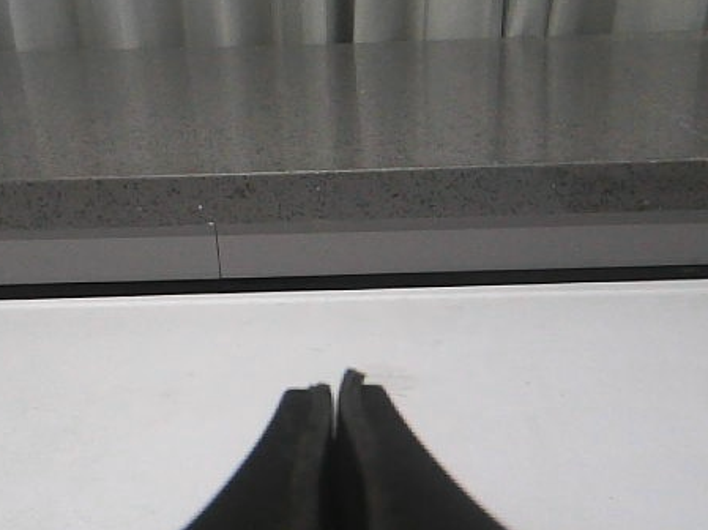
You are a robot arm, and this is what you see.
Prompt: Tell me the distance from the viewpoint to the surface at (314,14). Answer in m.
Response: 1.112

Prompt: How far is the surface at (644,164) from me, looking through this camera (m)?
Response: 0.553

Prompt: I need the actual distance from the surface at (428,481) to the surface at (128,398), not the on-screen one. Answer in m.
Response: 0.406

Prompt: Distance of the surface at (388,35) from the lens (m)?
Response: 1.147

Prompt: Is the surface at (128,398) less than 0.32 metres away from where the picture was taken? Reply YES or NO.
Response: NO

